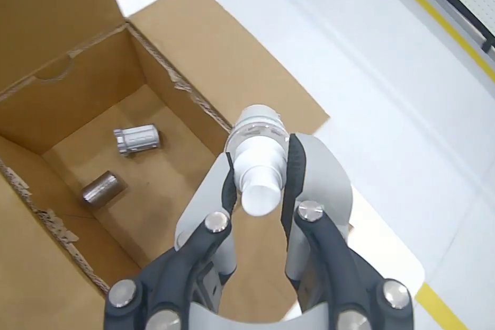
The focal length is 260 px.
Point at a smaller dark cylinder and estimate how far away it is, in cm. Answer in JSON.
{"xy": [102, 189], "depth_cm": 38.9}
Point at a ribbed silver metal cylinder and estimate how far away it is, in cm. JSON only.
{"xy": [136, 139], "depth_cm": 41.4}
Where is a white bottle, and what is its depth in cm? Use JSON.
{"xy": [257, 133], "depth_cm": 12.3}
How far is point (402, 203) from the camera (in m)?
1.243
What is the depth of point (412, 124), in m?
1.405
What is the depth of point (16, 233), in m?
0.247
